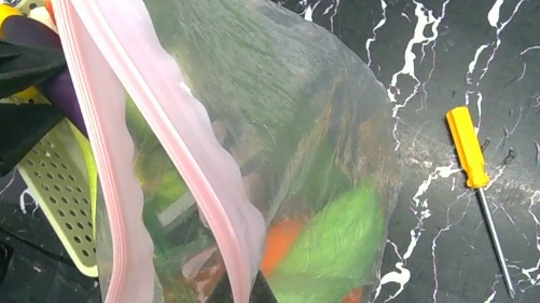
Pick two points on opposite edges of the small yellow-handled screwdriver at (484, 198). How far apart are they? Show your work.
Physical size ≈ 15.8 cm
Endpoints: (455, 108), (514, 289)
Size in the image = √((514 − 455)² + (289 − 108)²) = 190 px
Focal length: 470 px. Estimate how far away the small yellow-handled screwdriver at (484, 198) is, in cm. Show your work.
Depth = focal length × physical size / size in the image = 470 × 15.8 / 190 = 39.1 cm
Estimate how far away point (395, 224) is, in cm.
41.2
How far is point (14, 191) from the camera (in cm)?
52.7
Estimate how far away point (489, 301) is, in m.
0.39
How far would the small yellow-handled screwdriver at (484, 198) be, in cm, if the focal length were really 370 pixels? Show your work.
Depth = focal length × physical size / size in the image = 370 × 15.8 / 190 = 30.8 cm
